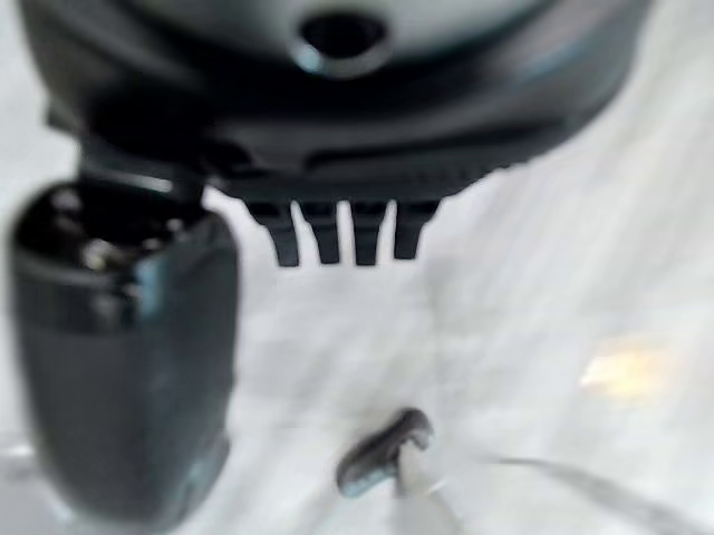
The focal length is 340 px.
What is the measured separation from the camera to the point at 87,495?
0.132 metres

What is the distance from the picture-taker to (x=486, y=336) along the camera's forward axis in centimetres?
63.8

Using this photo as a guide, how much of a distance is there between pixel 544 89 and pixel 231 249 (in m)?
0.100

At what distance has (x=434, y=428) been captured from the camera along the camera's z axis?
62.8 centimetres

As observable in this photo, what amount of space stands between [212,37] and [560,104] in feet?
0.161

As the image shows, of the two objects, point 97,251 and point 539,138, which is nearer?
point 539,138

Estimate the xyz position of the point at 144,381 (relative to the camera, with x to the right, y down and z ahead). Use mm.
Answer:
(-70, 34, 111)

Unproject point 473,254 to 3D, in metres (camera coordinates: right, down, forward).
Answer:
(0.222, -0.045, 0.632)

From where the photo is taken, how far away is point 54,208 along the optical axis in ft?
0.294

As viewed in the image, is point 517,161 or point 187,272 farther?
point 187,272

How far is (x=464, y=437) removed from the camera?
0.635m

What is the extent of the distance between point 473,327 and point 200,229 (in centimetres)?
60.6

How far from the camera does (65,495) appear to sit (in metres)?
0.136

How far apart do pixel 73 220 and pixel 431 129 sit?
95 millimetres

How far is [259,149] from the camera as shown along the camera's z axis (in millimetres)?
55

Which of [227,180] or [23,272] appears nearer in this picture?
[227,180]

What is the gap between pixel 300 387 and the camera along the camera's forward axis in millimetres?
599

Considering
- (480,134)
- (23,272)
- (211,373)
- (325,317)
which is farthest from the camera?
(325,317)

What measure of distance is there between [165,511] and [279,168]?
160 millimetres

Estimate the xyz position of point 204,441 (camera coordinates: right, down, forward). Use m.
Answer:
(-0.066, 0.072, 0.148)

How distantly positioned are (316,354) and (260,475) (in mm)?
234

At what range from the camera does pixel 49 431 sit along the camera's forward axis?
0.381 feet

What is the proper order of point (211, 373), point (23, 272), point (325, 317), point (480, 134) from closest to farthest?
point (480, 134) → point (23, 272) → point (211, 373) → point (325, 317)
